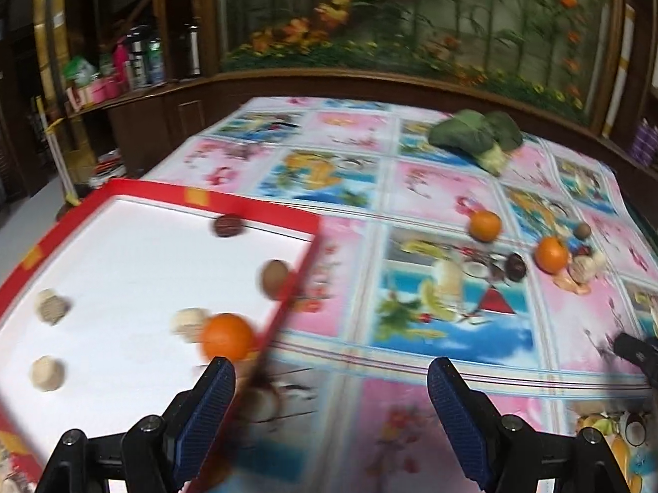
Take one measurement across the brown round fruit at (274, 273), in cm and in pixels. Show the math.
Actual size ≈ 2.6 cm
Edge pixels: (266, 296), (279, 259)
Apparent size = √((279 - 266)² + (296 - 259)²) = 39 px
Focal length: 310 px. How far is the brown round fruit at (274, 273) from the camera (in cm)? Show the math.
Depth = focal length · actual size / apparent size = 310 · 2.6 / 39 = 20.7 cm
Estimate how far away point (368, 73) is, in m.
1.01
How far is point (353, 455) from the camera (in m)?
0.14
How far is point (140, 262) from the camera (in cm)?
22.2
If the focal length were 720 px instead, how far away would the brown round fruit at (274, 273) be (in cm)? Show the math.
Depth = focal length · actual size / apparent size = 720 · 2.6 / 39 = 48.0 cm
